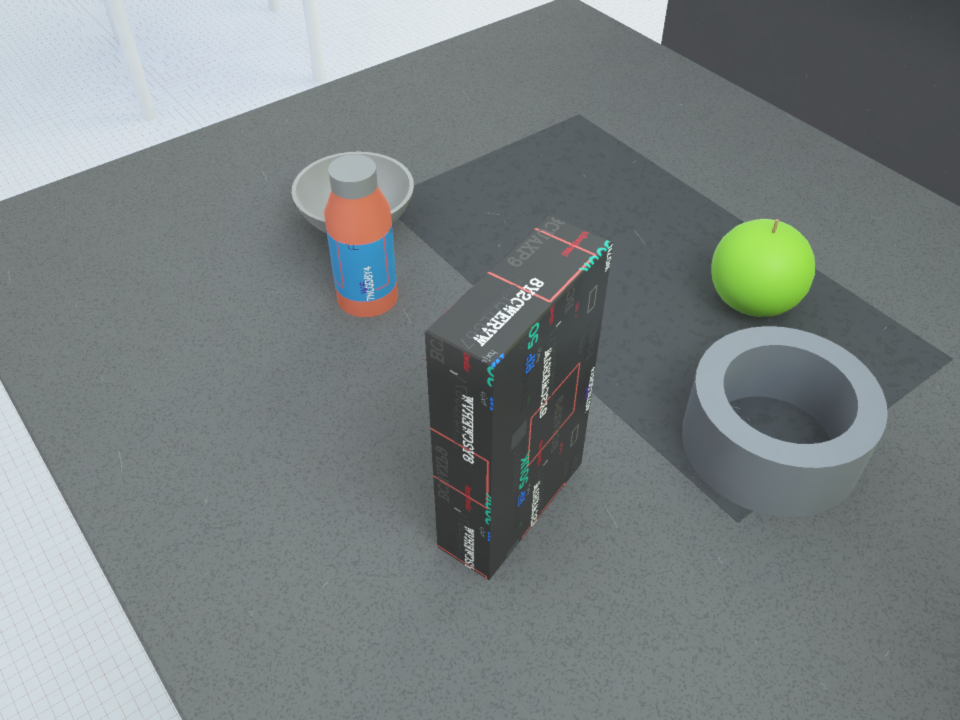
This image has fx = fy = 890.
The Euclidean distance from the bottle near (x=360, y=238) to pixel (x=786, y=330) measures 27.4 cm.
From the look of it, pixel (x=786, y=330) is 55.1 cm from the camera.
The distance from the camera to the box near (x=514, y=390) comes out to 39.2 cm.
